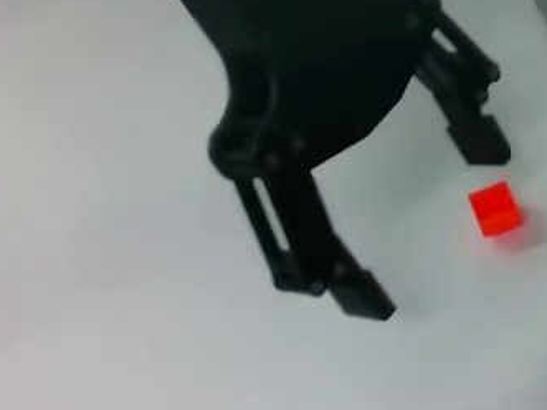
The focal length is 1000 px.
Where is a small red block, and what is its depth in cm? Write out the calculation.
Position in the image: (496, 212)
Edge pixels: (487, 187), (505, 232)
Apparent span = √((505 − 487)² + (232 − 187)²) = 48 px
True span ≈ 1.8 cm
Depth = focal length × true span / apparent span = 1000 × 1.8 / 48 = 37.5 cm
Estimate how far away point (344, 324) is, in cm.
37.3
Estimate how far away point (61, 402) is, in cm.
39.2
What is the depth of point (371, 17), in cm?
26.6
